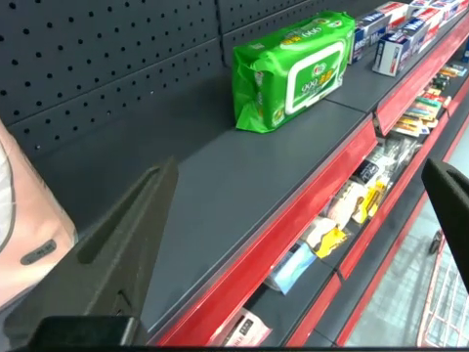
To grasp the green wipes pack located at [289, 68], the gripper must open about 109 millimetres.
A straight line from the bare shelf located at [259, 171] to the green wipes pack located at [289, 68] would be 129 millimetres long.
The camera is separated from the green wipes pack located at [289, 68] by 389 millimetres.
The estimated depth of the pink-white pack located at [5, 216] from the camera is 240 millimetres.
